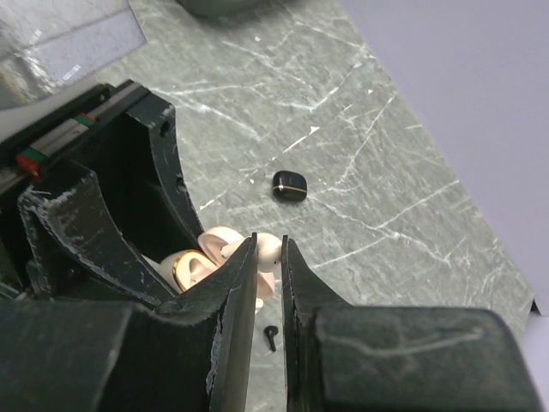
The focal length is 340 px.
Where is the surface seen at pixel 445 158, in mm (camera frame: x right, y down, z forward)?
(367, -102, 747)

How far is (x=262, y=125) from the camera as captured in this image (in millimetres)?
511

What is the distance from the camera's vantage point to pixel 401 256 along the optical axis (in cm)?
58.2

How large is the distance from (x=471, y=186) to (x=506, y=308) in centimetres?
26.6

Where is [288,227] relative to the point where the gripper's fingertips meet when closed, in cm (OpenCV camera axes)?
(1.7, 1.4, 33.1)

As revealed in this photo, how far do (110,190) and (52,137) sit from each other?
0.038 meters

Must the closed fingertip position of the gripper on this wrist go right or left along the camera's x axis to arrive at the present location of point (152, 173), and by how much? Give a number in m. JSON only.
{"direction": "left", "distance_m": 0.053}

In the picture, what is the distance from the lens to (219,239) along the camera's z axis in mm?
171

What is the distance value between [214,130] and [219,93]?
0.200ft

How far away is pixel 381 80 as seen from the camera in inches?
27.90

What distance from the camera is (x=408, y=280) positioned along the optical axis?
573 mm

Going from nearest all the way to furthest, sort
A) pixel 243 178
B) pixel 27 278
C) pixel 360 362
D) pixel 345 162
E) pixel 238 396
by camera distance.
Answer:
pixel 360 362, pixel 238 396, pixel 27 278, pixel 243 178, pixel 345 162

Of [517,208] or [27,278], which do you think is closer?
[27,278]

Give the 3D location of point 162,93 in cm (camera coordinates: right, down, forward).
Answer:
(-15.5, -14.6, 44.1)

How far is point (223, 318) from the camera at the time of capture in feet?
0.233

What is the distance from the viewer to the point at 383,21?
67.7 centimetres

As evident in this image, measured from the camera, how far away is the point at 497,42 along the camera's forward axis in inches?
22.38

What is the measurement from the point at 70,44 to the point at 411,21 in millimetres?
714

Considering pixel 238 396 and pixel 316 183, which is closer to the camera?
pixel 238 396

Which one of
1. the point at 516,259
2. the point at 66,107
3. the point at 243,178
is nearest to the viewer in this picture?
the point at 66,107

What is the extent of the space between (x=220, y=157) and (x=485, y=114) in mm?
523

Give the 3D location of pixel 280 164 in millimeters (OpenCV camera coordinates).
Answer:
(0, -60, 507)

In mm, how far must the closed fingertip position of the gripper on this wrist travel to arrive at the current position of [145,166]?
66

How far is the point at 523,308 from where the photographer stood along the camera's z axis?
0.731m

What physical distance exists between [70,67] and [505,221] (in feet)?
2.795

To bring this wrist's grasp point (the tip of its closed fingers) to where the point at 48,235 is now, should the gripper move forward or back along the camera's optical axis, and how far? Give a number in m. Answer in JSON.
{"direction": "back", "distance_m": 0.031}

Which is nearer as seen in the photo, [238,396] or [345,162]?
[238,396]
